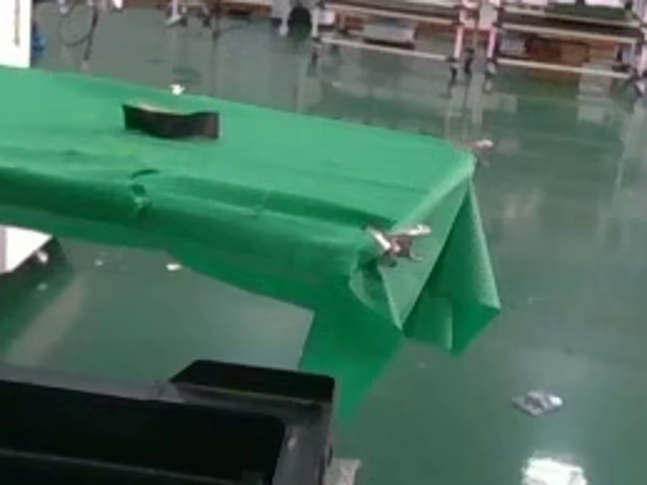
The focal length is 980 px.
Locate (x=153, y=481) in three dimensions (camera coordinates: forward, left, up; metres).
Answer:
(0.415, 0.072, -0.101)

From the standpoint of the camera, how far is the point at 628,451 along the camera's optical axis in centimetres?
219.5

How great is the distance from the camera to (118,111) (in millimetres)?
1032

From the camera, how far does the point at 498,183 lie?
159.79 inches

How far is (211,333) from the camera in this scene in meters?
2.482

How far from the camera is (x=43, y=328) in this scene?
2388mm

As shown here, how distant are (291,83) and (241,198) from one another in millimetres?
4604

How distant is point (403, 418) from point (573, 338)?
74.1cm

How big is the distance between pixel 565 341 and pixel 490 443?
0.643m

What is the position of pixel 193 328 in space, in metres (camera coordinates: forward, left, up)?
(2.482, 0.331, -0.218)

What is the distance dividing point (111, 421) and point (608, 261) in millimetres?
3086

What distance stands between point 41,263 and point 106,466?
2436 millimetres

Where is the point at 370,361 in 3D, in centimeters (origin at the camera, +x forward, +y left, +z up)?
(69.5, -3.3, -8.3)

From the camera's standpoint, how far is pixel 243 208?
0.743 m

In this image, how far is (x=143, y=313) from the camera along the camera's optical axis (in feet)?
8.337

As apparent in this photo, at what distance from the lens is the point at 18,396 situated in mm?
444

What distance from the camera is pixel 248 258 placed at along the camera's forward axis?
0.726 m
